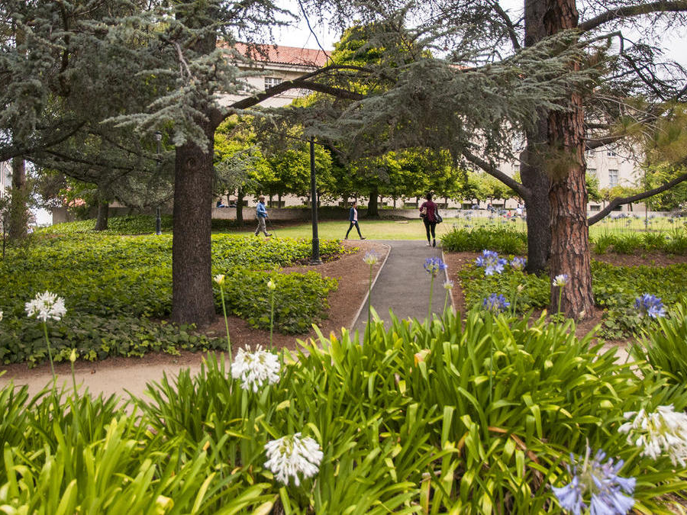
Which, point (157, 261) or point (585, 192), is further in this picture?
point (157, 261)

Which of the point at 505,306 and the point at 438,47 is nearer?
the point at 505,306

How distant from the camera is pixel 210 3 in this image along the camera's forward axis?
5.11 metres

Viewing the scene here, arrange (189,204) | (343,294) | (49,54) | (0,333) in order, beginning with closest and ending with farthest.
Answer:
(49,54) < (0,333) < (189,204) < (343,294)

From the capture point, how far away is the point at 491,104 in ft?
17.7

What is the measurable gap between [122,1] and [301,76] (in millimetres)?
3732

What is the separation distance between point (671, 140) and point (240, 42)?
17.4ft

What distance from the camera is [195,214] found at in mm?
7116

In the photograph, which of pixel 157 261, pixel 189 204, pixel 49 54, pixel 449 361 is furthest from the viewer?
pixel 157 261

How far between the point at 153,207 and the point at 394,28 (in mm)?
10049

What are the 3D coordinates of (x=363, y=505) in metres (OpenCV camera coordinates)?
(0.07, 0.91, 1.95)

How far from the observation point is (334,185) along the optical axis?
3239cm

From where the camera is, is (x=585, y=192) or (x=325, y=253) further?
(x=325, y=253)

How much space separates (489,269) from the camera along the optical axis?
3.77m

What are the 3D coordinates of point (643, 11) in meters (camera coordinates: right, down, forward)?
(4.83, -3.96, 8.84)

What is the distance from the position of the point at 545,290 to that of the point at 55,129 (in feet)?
26.1

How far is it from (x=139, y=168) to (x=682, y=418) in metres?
8.69

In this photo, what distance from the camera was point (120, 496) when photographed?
1664mm

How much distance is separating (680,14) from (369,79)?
223 inches

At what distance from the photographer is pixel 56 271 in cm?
1146

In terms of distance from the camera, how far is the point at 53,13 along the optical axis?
4.63m

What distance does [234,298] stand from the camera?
857 centimetres

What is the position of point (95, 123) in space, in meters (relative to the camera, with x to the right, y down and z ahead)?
(-2.87, -1.54, 5.99)
